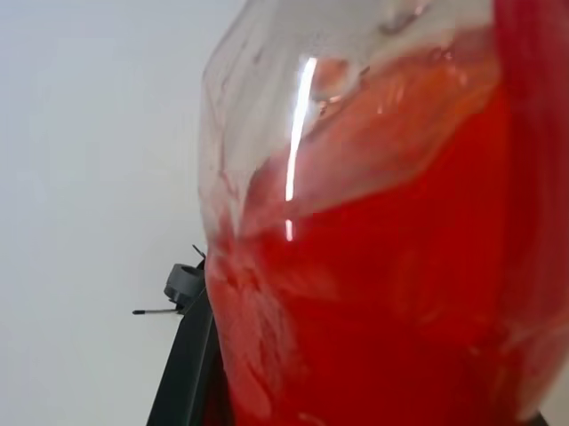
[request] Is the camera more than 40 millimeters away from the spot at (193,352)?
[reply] yes
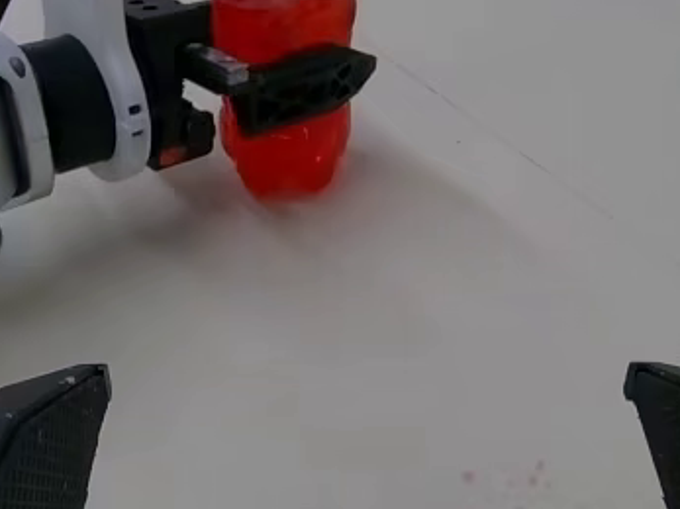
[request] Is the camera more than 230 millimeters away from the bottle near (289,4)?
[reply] yes
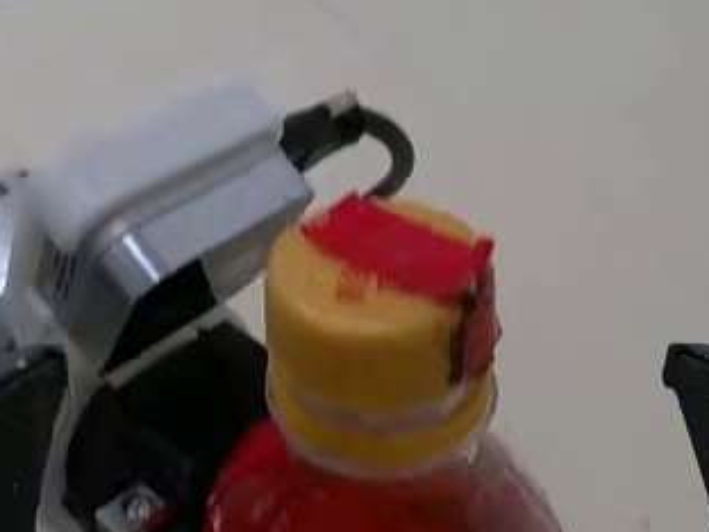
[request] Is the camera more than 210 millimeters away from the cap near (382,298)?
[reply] no
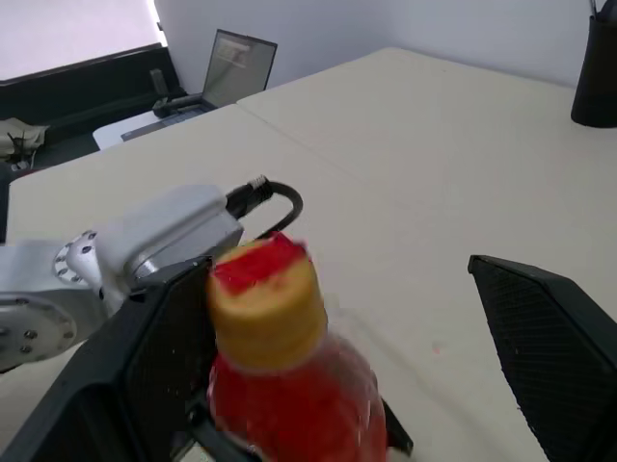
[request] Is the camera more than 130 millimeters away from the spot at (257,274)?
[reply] no
